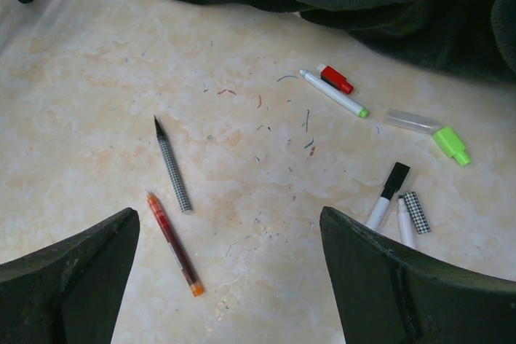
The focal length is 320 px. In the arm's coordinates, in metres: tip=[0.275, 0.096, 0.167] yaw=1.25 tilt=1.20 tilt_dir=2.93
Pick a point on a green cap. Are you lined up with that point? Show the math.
Green cap: pixel (447, 139)
Going straight down, the gripper lands at: (275, 244)
Gap right in the image ≈ 0.152 m
Gap up in the image ≈ 0.082 m
Image right, in the arm's axes = (cos(yaw), sin(yaw)) = (cos(1.25), sin(1.25)) = (0.315, 0.949)
Image up, in the arm's axes = (-sin(yaw), cos(yaw)) = (-0.949, 0.315)
Move = gap right · image right + gap up · image up = 0.152 · (0.315, 0.949) + 0.082 · (-0.949, 0.315) = (-0.030, 0.170) m
Goal = tip + move = (0.275, 0.096) + (-0.030, 0.170) = (0.245, 0.266) m
Distance to move = √((-0.030)² + 0.170²) = 0.173 m
Lined up (within 0.02 m)? 0.173 ≥ 0.02, so no
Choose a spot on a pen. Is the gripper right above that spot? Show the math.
Pen: pixel (354, 107)
Going straight down, the gripper lands at: (275, 244)
Gap right in the image ≈ 0.082 m
Gap up in the image ≈ 0.124 m
Image right, in the arm's axes = (cos(yaw), sin(yaw)) = (cos(1.25), sin(1.25)) = (0.315, 0.949)
Image up, in the arm's axes = (-sin(yaw), cos(yaw)) = (-0.949, 0.315)
Move = gap right · image right + gap up · image up = 0.082 · (0.315, 0.949) + 0.124 · (-0.949, 0.315) = (-0.092, 0.117) m
Goal = tip + move = (0.275, 0.096) + (-0.092, 0.117) = (0.183, 0.213) m
Distance to move = √((-0.092)² + 0.117²) = 0.149 m
Lined up (within 0.02 m)? 0.149 ≥ 0.02, so no
